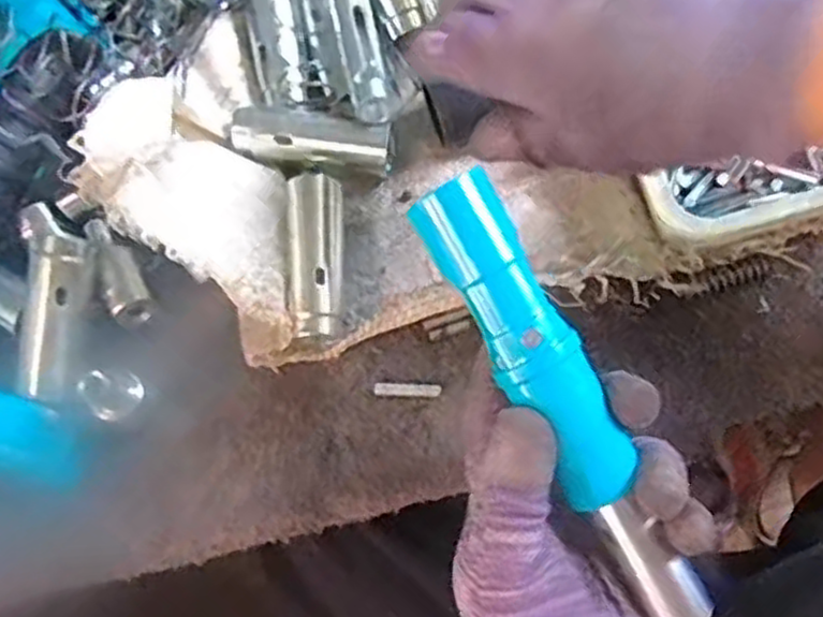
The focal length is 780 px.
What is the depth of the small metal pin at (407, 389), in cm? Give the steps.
Opposite edges: (372, 390), (442, 391)
Actual span ≈ 3.0 cm
Span in pixels = √((442 − 372)² + (391 − 390)²) = 70 px
Depth = focal length × actual span / span in pixels = 780 × 3.0 / 70 = 33.4 cm
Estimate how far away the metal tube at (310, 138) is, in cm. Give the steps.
Opposite edges: (228, 132), (391, 147)
Actual span ≈ 7.4 cm
Span in pixels = √((391 − 228)² + (147 − 132)²) = 164 px
Depth = focal length × actual span / span in pixels = 780 × 7.4 / 164 = 35.2 cm
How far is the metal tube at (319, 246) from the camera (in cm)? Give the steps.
Opposite edges: (314, 172), (314, 340)
Actual span ≈ 7.3 cm
Span in pixels = 340 − 172 = 168 px
Depth = focal length × actual span / span in pixels = 780 × 7.3 / 168 = 33.9 cm
